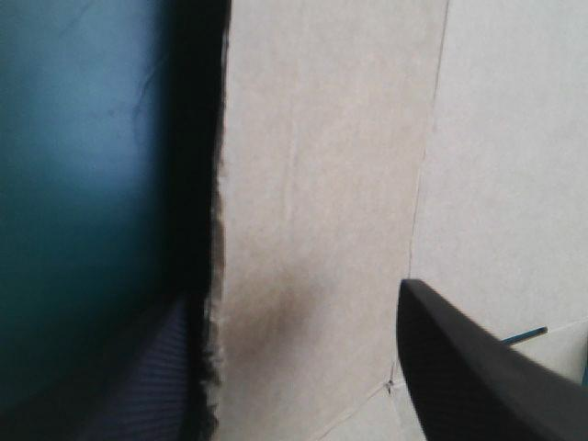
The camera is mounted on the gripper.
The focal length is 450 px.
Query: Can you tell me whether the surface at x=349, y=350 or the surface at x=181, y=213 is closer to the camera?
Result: The surface at x=181, y=213.
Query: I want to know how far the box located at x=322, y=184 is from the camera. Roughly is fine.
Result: Approx. 133 mm.
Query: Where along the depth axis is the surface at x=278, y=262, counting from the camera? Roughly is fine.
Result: Approx. 121 mm.
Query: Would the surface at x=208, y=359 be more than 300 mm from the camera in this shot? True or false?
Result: False.
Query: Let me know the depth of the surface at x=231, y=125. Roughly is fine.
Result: Approx. 101 mm.
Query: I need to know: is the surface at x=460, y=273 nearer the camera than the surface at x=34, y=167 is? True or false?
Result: False.
